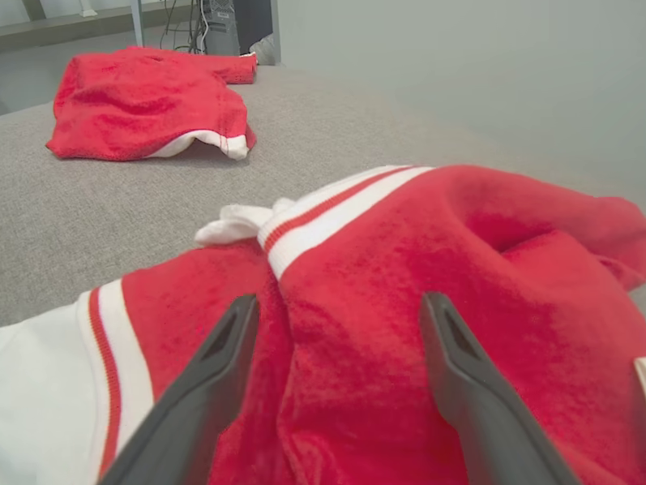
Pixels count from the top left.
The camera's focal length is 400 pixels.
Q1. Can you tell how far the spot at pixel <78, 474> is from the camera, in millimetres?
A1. 106 mm.

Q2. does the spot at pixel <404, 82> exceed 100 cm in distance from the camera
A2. No.

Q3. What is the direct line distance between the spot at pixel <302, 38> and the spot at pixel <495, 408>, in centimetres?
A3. 86.5 cm.

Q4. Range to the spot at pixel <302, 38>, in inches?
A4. 32.1 in.

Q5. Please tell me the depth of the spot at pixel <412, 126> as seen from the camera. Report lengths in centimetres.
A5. 32.7 cm.

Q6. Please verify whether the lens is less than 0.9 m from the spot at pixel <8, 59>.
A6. No.

